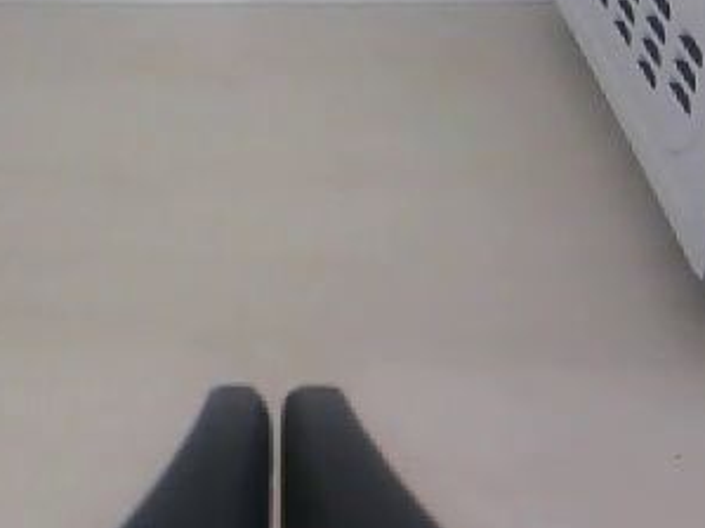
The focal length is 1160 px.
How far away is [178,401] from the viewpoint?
0.393 m

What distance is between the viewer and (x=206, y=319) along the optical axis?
0.429 metres

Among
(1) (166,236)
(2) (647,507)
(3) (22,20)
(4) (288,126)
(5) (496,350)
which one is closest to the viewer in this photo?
(2) (647,507)

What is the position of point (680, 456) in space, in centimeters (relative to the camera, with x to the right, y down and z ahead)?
(10.4, 6.1, 38.2)

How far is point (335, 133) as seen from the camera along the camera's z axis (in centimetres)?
54.6

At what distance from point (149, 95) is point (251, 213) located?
12.1cm

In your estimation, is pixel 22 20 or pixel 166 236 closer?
pixel 166 236

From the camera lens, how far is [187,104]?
0.567 m

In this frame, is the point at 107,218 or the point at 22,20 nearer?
the point at 107,218

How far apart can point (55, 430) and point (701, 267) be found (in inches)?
9.36

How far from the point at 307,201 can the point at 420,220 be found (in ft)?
0.162

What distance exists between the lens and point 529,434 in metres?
0.386

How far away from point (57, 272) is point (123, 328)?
0.046 m

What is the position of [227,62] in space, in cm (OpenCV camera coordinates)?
(-6.6, -10.6, 60.4)

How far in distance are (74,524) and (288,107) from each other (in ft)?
0.895

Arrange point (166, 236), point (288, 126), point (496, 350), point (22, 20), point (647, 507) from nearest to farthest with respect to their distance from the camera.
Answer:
point (647, 507) → point (496, 350) → point (166, 236) → point (288, 126) → point (22, 20)

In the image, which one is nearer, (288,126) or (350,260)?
(350,260)

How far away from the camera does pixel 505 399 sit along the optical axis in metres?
0.399

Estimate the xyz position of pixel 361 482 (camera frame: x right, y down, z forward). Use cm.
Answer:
(0.1, 1.7, 9.3)

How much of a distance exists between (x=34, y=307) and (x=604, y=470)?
213 mm

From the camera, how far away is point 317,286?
448 millimetres

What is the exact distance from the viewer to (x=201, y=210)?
0.489m

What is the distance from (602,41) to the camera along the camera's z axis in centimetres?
55.9
